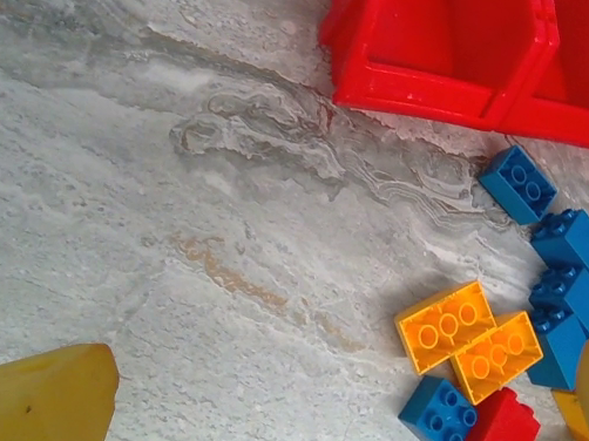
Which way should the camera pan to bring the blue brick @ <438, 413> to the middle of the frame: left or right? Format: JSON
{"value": "right"}
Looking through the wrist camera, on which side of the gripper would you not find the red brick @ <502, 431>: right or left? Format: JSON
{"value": "left"}
